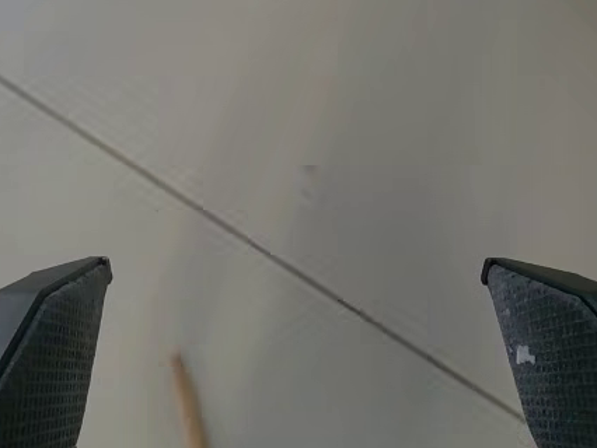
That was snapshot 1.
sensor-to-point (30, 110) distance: 16.7 cm.
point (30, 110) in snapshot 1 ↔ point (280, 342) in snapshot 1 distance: 10.7 cm.
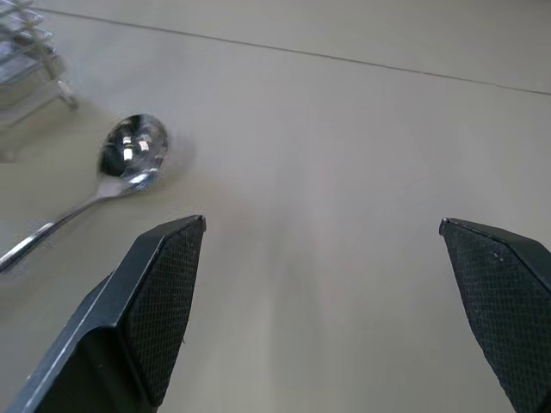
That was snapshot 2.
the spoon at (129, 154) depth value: 18.5 cm.
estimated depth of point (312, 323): 15.1 cm.
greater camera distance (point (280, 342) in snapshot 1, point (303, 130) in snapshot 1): Point (303, 130) in snapshot 1.
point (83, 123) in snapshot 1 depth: 17.2 cm.
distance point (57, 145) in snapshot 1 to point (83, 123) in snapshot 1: 1.1 cm.
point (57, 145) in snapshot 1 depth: 16.7 cm.
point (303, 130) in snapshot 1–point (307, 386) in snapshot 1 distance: 8.8 cm.
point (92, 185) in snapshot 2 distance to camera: 18.1 cm.
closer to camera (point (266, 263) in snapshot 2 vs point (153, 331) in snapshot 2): Point (153, 331) in snapshot 2.
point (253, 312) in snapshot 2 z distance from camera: 15.1 cm.
